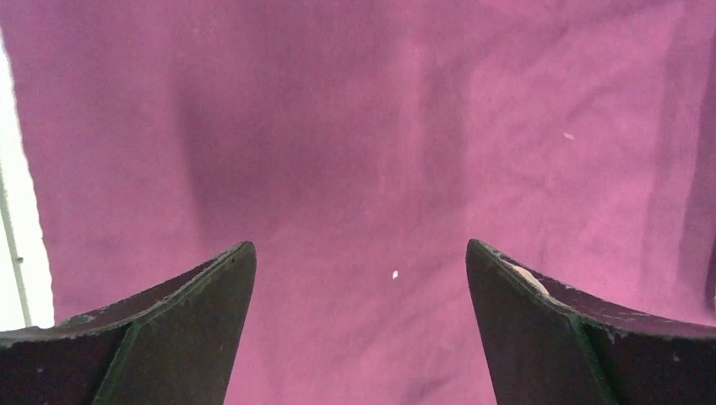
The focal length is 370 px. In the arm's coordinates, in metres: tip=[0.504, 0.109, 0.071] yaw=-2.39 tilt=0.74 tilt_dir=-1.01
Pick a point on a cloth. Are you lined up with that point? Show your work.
Cloth: pixel (351, 132)
Where the gripper would land, going straight down: (342, 221)
Offset right in the image ≈ 0.005 m
Offset up in the image ≈ 0.048 m
Image right, in the arm's axes = (cos(yaw), sin(yaw)) = (cos(-2.39), sin(-2.39)) = (-0.731, -0.683)
Image up, in the arm's axes = (-sin(yaw), cos(yaw)) = (0.683, -0.731)
Move = offset right * image right + offset up * image up = 0.005 * (-0.731, -0.683) + 0.048 * (0.683, -0.731) = (0.029, -0.039) m
Target = tip + move = (0.504, 0.109) + (0.029, -0.039) = (0.533, 0.070) m
Distance to move = sqrt(0.029^2 + (-0.039)^2) = 0.049 m
Lined up (within 0.02 m)? 0.049 >= 0.02, so no
